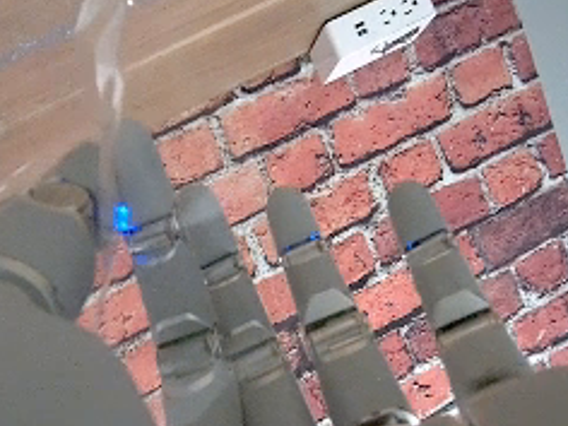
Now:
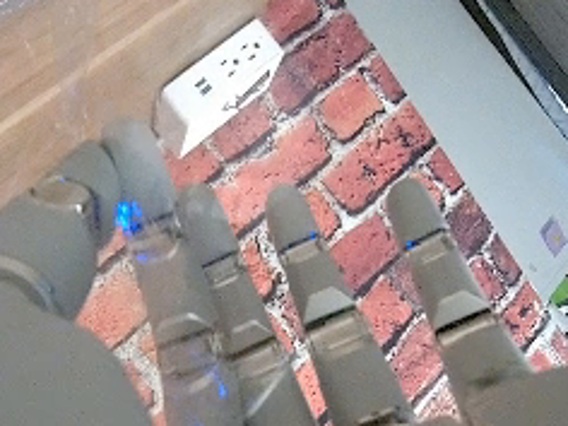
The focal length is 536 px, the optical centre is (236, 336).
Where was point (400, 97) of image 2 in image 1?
[531, 77]
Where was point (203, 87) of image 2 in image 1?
[360, 29]
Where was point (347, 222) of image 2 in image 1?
[448, 177]
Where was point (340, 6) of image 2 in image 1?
out of view
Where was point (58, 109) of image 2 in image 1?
[249, 24]
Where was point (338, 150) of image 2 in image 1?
[458, 112]
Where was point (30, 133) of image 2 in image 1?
[224, 38]
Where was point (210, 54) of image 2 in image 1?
[374, 1]
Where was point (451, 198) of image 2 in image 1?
[549, 181]
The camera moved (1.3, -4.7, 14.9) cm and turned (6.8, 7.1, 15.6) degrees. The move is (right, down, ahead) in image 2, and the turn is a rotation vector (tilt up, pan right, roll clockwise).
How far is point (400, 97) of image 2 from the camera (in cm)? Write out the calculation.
Same point in image 1: (531, 77)
Lens distortion: small, but non-square pixels can throw off triangulation
Depth ≈ 71.2 cm
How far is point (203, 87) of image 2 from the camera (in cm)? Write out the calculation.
Same point in image 1: (360, 29)
Lens distortion: small, but non-square pixels can throw off triangulation
Depth ≈ 53.7 cm
